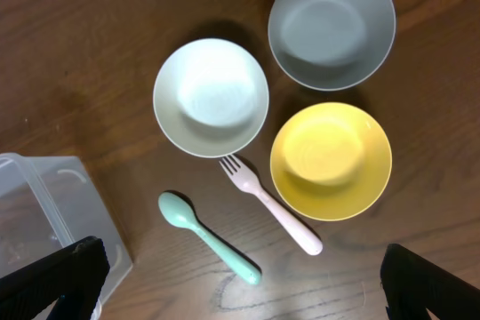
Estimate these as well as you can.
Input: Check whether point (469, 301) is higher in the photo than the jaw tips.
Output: nope
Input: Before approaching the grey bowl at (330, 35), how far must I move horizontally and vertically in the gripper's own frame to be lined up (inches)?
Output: 3.8 in right, 2.5 in up
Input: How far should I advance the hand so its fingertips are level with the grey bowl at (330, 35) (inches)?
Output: about 10.8 in
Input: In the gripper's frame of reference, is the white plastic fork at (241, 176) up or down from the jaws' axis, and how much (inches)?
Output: 3.4 in down
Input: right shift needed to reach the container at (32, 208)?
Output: nope
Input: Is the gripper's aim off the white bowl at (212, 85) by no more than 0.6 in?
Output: nope
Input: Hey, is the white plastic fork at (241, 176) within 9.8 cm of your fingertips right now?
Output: nope
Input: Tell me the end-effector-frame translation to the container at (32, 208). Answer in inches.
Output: 10.8 in left, 5.7 in down, 9.5 in forward
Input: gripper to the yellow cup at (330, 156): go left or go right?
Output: right
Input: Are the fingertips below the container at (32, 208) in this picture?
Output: yep
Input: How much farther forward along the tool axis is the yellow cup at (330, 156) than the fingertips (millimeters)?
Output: about 230 mm
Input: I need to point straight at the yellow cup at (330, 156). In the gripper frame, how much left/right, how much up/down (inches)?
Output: 4.0 in right, 2.5 in down
